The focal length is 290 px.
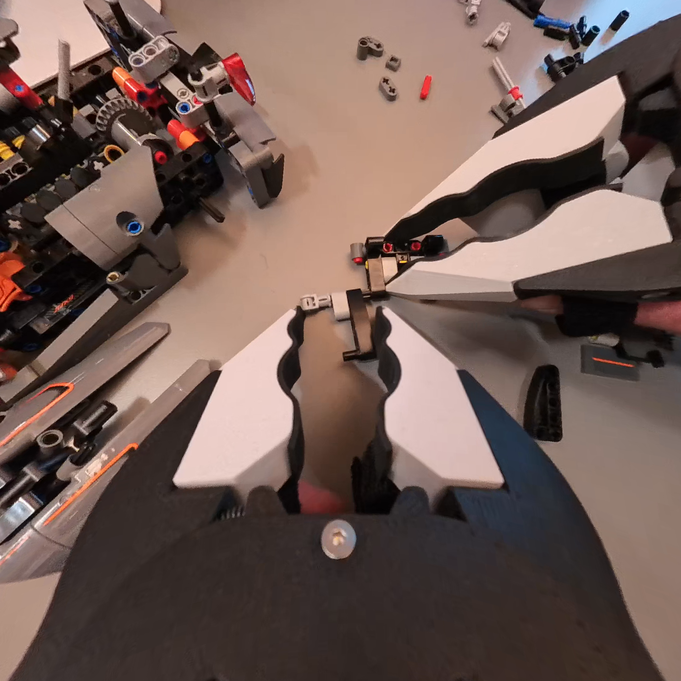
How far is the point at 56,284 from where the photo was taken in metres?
0.130

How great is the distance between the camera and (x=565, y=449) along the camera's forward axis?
0.503 ft

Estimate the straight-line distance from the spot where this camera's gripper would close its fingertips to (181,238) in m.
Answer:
0.096

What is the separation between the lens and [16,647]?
11.8 centimetres

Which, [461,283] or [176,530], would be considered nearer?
[176,530]

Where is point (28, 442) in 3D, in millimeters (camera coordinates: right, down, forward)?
(-130, 43, 119)

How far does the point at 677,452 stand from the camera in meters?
0.158

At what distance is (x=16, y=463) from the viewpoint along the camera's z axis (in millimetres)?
121

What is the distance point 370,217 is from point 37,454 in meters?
0.197

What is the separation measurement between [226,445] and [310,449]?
0.080m

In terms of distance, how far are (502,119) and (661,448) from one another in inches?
8.61

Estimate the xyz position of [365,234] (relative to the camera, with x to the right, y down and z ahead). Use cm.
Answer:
(1.4, -6.2, 16.7)

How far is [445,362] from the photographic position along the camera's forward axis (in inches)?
3.78

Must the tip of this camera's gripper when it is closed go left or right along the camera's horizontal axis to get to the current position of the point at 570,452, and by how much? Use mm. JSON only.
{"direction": "right", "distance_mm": 123}

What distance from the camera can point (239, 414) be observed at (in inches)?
3.05

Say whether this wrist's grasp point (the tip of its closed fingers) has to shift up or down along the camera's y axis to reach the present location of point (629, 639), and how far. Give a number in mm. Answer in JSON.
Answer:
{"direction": "down", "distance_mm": 59}

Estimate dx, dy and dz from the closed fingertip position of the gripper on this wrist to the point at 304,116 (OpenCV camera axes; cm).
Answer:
(-2.3, -12.4, 2.6)

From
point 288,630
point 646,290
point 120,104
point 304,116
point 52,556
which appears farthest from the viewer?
point 304,116

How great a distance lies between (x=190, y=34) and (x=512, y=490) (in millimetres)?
288

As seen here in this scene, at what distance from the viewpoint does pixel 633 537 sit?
0.485 ft

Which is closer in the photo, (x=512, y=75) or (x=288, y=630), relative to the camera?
(x=288, y=630)

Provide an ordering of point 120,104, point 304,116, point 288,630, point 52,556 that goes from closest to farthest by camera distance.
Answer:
1. point 288,630
2. point 52,556
3. point 120,104
4. point 304,116

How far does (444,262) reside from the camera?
4.92 inches

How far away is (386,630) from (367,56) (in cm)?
27.5

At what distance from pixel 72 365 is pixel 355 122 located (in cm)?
20.9

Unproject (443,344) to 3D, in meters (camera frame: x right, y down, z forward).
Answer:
(0.057, 0.002, 0.159)

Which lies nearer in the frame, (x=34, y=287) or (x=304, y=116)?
(x=34, y=287)
